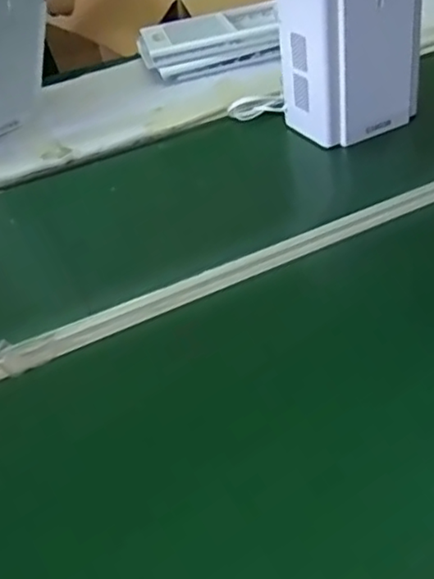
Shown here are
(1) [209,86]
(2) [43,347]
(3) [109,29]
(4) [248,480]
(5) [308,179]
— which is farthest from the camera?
(3) [109,29]

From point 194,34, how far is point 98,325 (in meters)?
0.84

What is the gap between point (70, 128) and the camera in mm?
1186

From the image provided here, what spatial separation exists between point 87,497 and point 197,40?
3.072 feet

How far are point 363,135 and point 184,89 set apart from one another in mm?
424

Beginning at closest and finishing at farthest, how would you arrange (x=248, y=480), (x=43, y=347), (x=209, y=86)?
(x=43, y=347), (x=248, y=480), (x=209, y=86)

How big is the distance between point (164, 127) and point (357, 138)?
339 mm

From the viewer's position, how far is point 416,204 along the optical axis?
2.633ft

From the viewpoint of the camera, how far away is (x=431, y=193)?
81.8 cm

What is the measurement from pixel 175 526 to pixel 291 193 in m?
0.61

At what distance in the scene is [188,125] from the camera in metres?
1.14

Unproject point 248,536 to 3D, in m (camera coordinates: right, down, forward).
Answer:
(0.039, 0.293, 0.777)

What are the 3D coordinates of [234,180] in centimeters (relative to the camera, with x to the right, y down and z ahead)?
(3.2, -20.0, 117.2)

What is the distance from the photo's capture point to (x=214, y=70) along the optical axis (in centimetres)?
131.3

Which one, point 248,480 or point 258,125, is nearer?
point 248,480

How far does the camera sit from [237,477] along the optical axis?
2.619 ft

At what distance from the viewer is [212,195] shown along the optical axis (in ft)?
3.89

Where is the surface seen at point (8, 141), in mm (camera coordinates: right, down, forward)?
(-373, -266, 1158)

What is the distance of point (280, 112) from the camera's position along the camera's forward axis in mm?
1097

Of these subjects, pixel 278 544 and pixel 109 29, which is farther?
pixel 109 29

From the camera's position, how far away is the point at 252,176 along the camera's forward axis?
45.73 inches

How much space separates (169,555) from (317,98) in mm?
692

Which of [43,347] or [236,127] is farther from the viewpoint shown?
[236,127]
